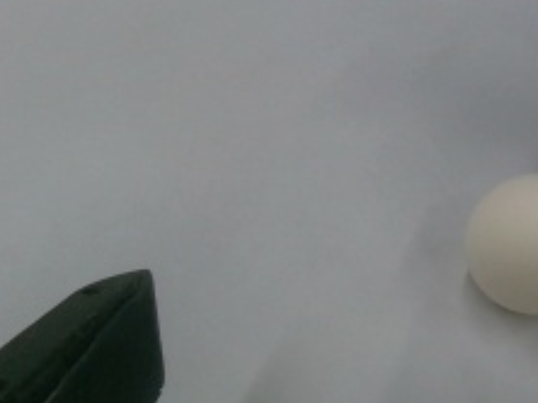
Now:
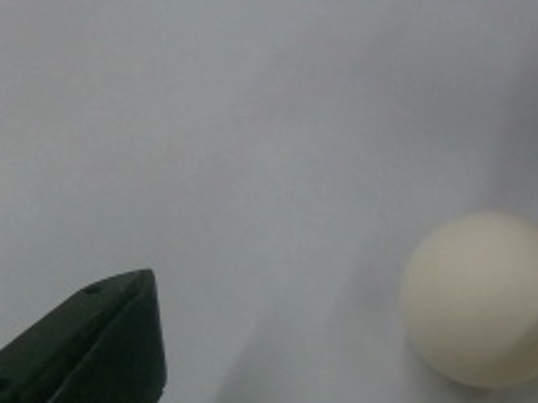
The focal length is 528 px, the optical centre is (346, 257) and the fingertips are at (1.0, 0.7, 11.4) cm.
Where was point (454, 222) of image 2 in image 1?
[512, 179]
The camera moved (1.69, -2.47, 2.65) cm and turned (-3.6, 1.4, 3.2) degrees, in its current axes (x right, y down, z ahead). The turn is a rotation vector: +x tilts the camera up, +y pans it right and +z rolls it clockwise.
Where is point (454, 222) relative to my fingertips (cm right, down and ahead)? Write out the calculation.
In image 1: (512, 179)
Lens distortion: small
Corrected for the turn = (512, 179) rotated by (3.6, -1.4, -3.2) degrees = (494, 137)
Parallax in y = 137 - 222 = -85 px
Pixels from centre = 137 - 257 = -120 px
Depth = (focal length · move down - pixels from centre · move ahead) / parallax = (528 · (-2.47) - (-120) · 2.65) / (-85) = (-1304.16 - (-318)) / (-85) = -986.16 / (-85) = 11.6 cm
Right of the camera = (x - centre x) · depth / focal length = (454 - 346) · 11.6 / 528 = 2.4 cm
Down from the camera = (y - centre y) · depth / focal length = (222 - 257) · 11.6 / 528 = -0.8 cm
Offset = (right, down, depth) - fingertips = (2.4, -0.8, 11.6) - (1.0, 0.7, 11.4) = (1.4, -1.5, 0.2) cm
Would the fingertips close on that exact spot? maybe
